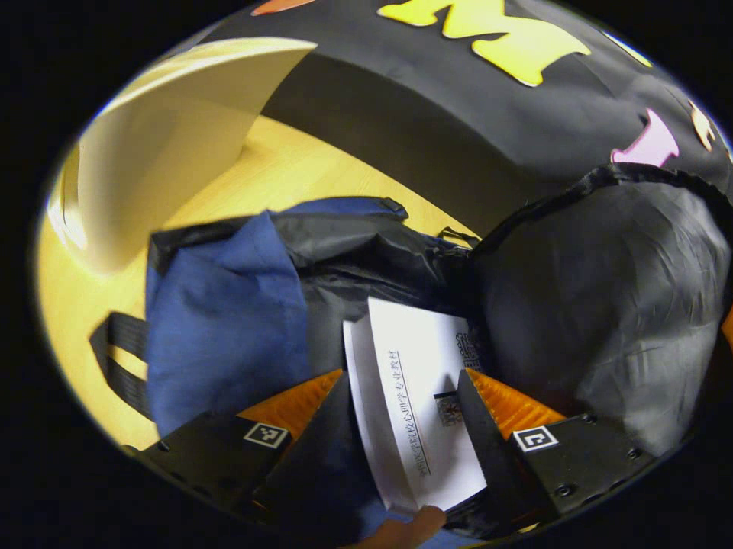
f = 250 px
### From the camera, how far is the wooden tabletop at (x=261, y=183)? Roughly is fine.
24 cm

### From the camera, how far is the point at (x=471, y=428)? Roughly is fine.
9 cm

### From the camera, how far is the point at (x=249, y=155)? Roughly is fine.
25 cm

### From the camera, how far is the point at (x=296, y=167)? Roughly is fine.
29 cm

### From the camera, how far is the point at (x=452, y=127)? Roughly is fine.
31 cm

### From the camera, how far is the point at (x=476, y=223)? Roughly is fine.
42 cm

